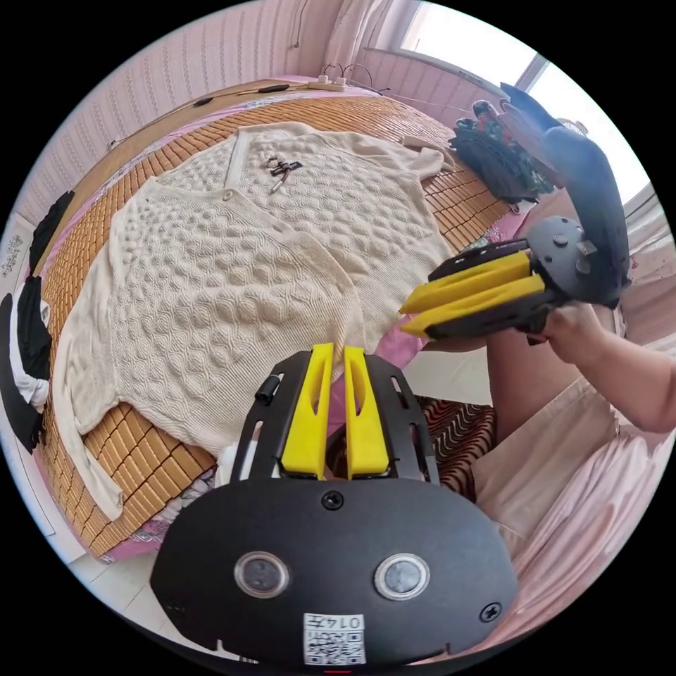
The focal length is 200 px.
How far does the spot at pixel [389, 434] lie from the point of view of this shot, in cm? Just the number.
7.0
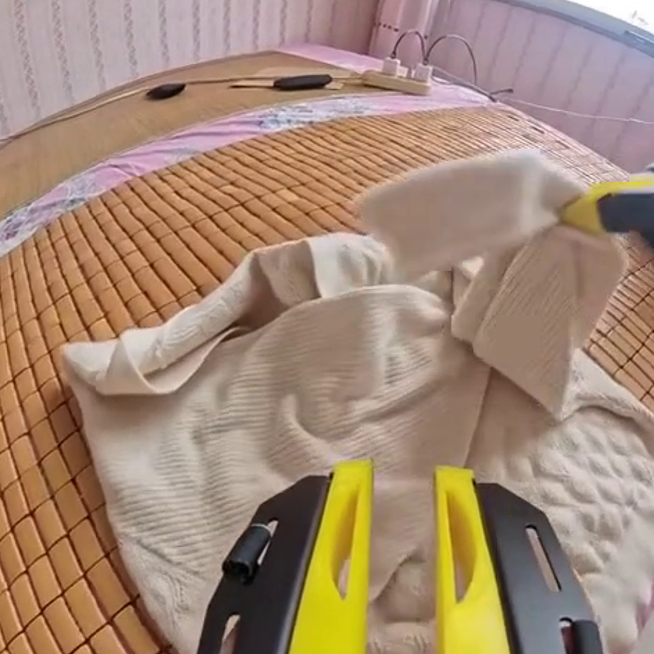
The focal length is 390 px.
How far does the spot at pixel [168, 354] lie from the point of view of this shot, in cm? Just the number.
27.6
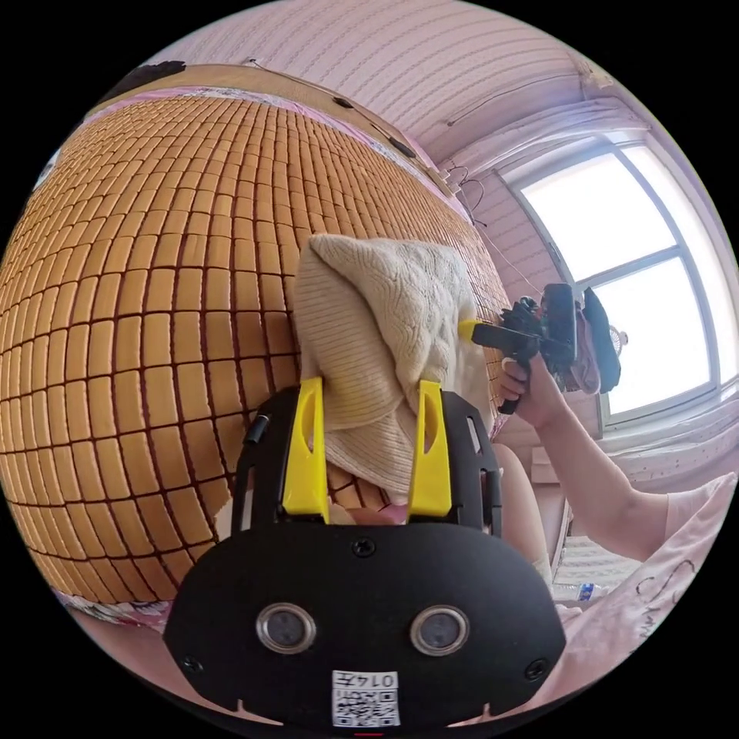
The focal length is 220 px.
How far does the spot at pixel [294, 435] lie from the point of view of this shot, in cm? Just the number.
8.2
